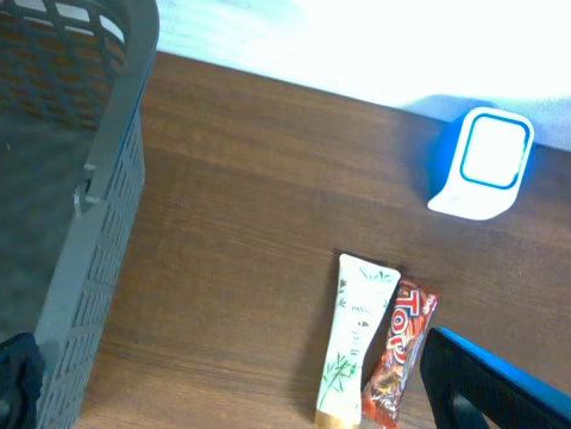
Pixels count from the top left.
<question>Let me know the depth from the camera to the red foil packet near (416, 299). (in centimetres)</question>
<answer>Estimated at 47.3 centimetres.</answer>
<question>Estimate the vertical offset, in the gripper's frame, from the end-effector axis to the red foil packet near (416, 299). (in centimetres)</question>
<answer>Shift 22.8 centimetres down.</answer>
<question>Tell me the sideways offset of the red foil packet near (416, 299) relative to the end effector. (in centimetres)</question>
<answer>Estimate: 22.3 centimetres right.</answer>
